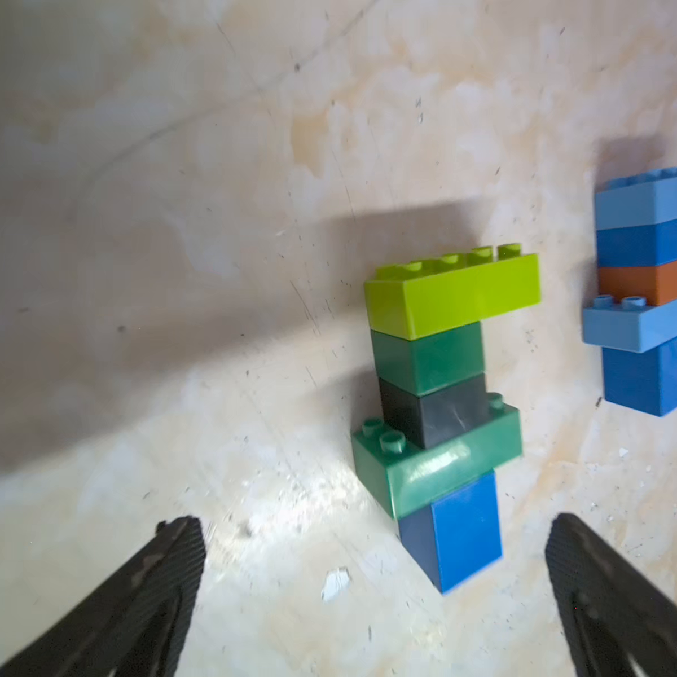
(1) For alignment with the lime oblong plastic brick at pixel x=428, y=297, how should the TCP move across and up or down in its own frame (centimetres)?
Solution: Aligning the claw with the lime oblong plastic brick at pixel x=428, y=297 in the end effector's frame takes 2.0 centimetres to the right and 3.8 centimetres up.
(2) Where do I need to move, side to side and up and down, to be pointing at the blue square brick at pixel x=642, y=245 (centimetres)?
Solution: Needs 13.7 centimetres to the right and 3.5 centimetres up to point at the blue square brick at pixel x=642, y=245.
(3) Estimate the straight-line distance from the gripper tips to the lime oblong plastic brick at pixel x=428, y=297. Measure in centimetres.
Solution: 7.1 centimetres in a straight line.
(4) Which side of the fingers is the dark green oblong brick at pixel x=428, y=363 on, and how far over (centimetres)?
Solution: Estimate: 2.0 centimetres to the right.
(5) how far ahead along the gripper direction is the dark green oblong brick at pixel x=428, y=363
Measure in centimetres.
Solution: 5.1 centimetres or so.
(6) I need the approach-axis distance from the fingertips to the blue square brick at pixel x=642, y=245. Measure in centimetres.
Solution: Around 12.5 centimetres forward.
